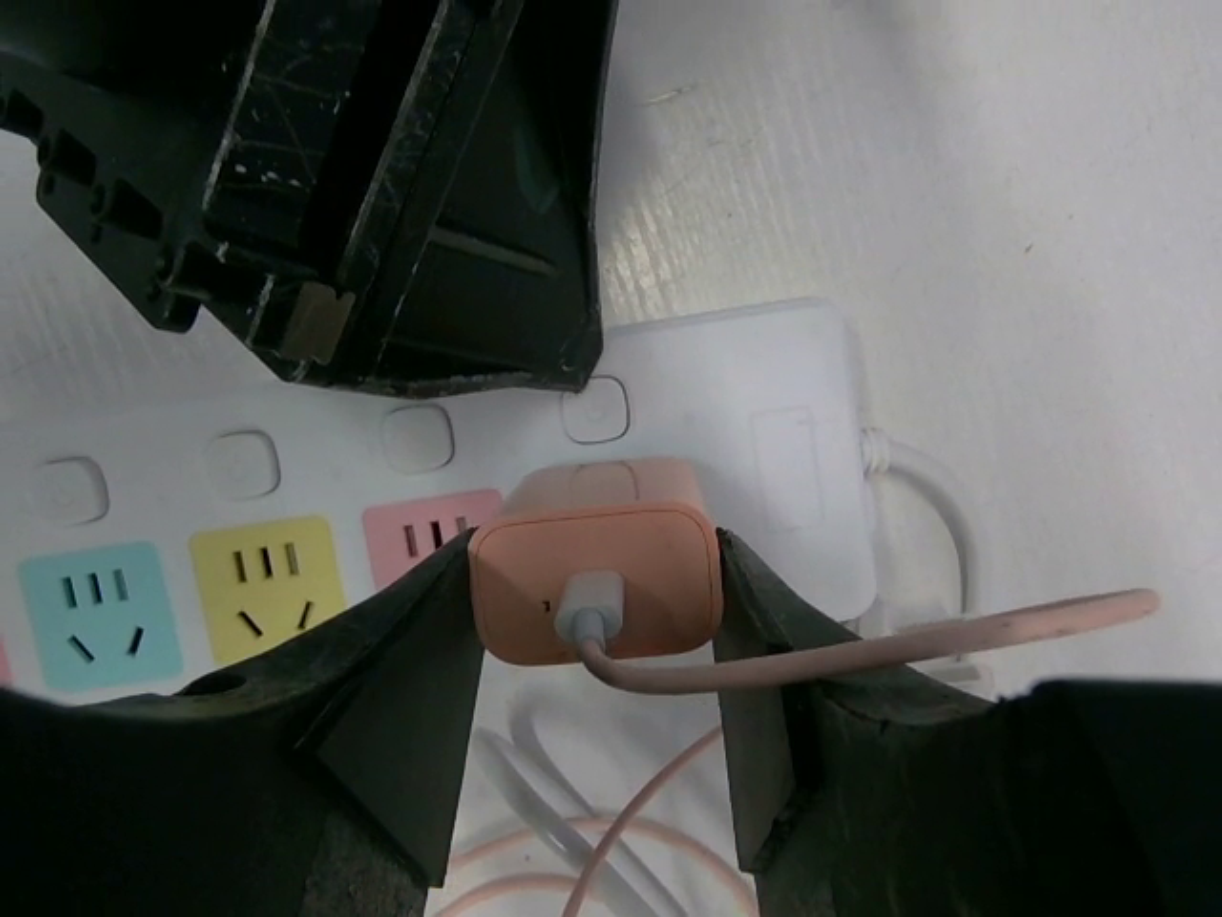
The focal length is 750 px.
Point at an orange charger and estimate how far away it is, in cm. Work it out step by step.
Position in the image: (634, 520)
Edge pixels: (472, 573), (719, 551)
Apparent size = √((719 − 472)² + (573 − 551)²) = 248 px
True size ≈ 4.1 cm
Distance = focal length × true size ÷ apparent size = 750 × 4.1 ÷ 248 = 12.4 cm
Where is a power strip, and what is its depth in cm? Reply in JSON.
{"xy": [180, 535], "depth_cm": 17.5}
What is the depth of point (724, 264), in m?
0.20
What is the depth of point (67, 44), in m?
0.08
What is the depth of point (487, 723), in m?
0.21
